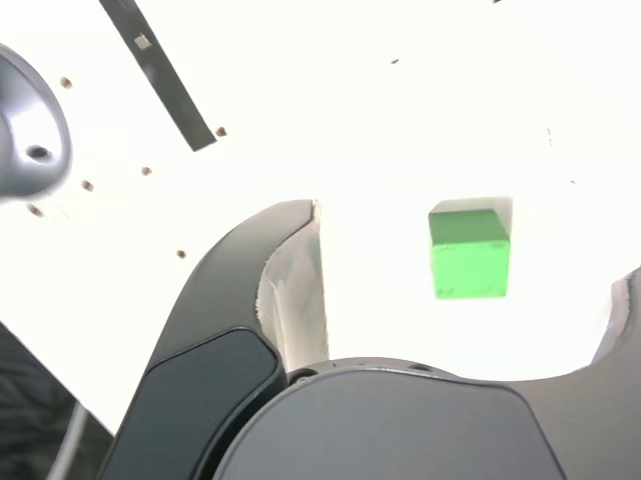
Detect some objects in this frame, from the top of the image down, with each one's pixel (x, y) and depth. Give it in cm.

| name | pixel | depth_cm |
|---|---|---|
| black strip | [125, 15] | 22.0 |
| green cube | [470, 249] | 21.2 |

